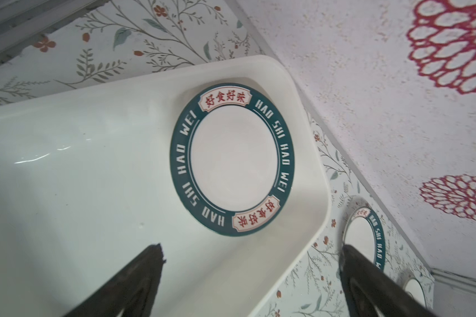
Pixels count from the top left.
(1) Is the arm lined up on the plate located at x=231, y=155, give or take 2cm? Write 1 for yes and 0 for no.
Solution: 0
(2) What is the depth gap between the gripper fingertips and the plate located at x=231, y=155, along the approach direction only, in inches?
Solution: 6.4in
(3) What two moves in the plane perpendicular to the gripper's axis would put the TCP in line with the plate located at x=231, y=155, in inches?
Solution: left 0.9in, then down 1.4in
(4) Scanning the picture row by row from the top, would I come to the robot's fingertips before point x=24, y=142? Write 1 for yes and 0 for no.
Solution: 0
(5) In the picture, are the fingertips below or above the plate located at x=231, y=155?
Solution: below
